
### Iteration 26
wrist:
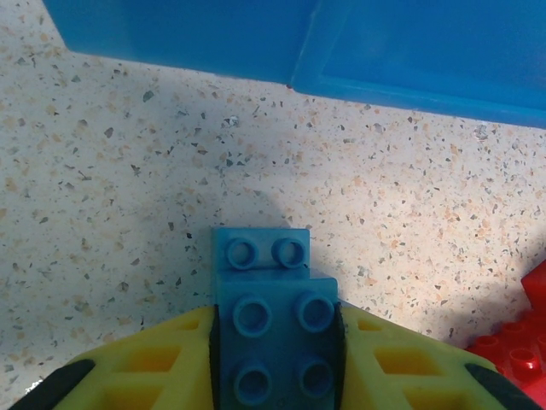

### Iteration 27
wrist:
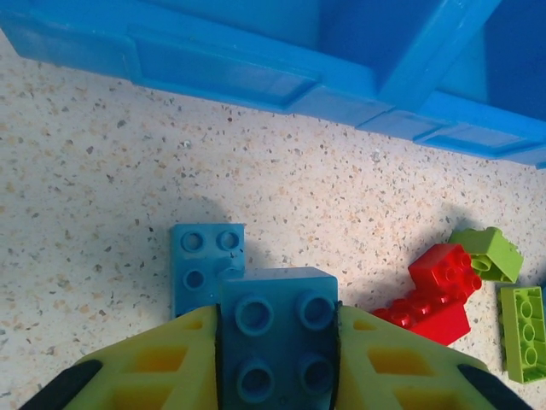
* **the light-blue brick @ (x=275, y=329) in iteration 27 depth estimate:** 0.082 metres.

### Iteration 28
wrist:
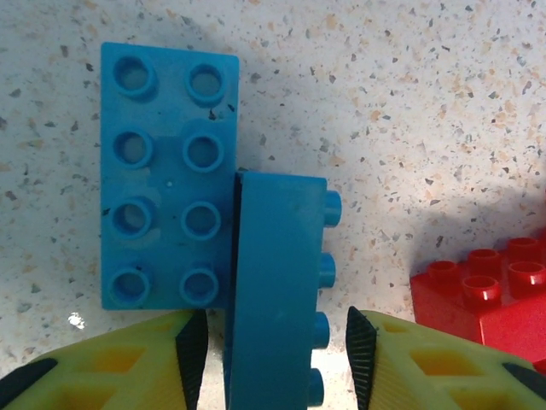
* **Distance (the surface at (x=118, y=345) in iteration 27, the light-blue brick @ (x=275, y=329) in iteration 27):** 0.036 metres.

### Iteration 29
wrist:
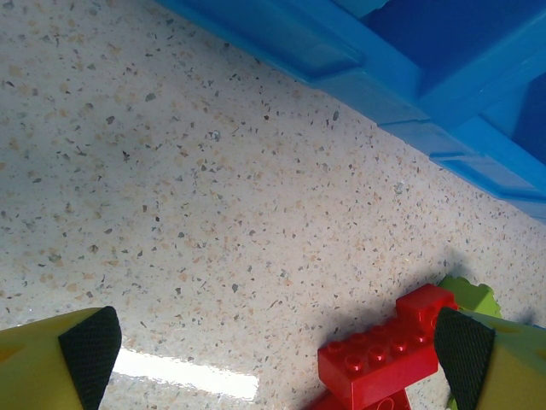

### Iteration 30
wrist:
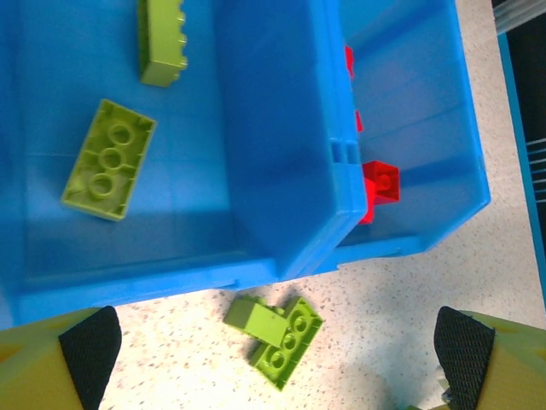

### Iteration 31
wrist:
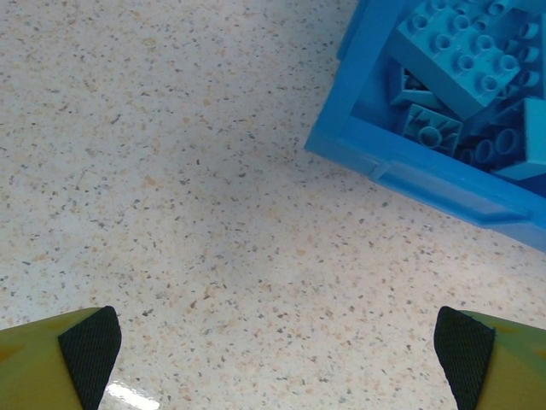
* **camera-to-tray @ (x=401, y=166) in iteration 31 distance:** 0.158 metres.
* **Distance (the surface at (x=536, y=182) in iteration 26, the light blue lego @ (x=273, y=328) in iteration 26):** 0.162 metres.
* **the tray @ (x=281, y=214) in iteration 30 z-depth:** 0.205 metres.
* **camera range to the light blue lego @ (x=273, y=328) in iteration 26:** 0.084 metres.
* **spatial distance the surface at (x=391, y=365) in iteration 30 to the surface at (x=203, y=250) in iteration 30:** 0.230 metres.
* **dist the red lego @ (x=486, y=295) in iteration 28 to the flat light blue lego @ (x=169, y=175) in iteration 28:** 0.090 metres.
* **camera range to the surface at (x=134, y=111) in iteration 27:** 0.160 metres.
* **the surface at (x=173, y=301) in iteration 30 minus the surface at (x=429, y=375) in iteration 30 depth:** -0.136 metres.
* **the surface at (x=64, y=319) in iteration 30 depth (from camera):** 0.082 metres.
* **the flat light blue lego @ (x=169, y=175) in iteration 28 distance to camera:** 0.079 metres.
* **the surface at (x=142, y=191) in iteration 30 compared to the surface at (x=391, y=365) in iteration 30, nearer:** The surface at (x=142, y=191) in iteration 30.
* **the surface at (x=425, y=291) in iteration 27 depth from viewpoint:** 0.204 metres.
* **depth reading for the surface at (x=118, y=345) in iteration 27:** 0.069 metres.
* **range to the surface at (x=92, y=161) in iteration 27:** 0.151 metres.
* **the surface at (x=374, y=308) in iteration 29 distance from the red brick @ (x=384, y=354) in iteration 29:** 0.033 metres.
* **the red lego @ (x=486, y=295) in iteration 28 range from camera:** 0.091 metres.
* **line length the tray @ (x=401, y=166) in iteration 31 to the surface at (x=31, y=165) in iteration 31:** 0.211 metres.
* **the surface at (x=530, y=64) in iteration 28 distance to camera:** 0.115 metres.
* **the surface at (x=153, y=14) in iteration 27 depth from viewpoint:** 0.111 metres.
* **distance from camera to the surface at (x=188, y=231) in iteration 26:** 0.121 metres.
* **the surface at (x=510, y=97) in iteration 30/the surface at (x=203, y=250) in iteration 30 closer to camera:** The surface at (x=203, y=250) in iteration 30.
